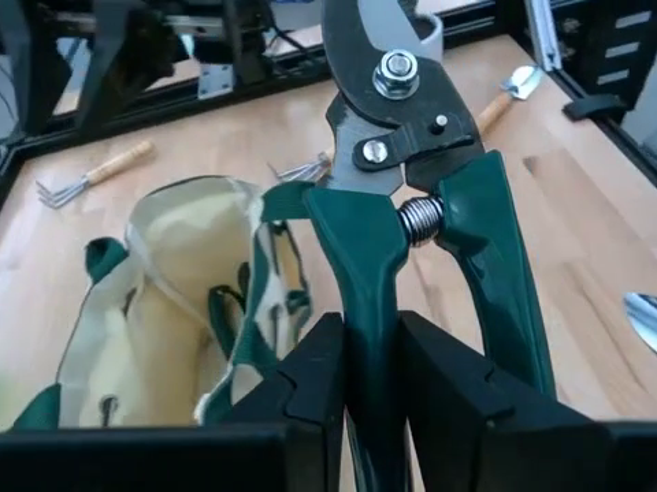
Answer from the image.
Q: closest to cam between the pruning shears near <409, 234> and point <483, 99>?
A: I'd say the pruning shears near <409, 234>.
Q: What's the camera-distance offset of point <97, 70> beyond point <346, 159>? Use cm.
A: The gap is 13.3 cm.
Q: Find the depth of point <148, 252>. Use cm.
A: The depth is 27.7 cm.
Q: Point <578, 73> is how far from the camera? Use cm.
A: Point <578, 73> sits about 67.6 cm away.
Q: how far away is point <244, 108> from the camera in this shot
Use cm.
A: I'd estimate 62.2 cm.
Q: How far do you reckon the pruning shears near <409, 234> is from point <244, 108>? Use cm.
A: ~56.5 cm
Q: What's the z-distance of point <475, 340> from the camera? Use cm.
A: Around 34.3 cm.
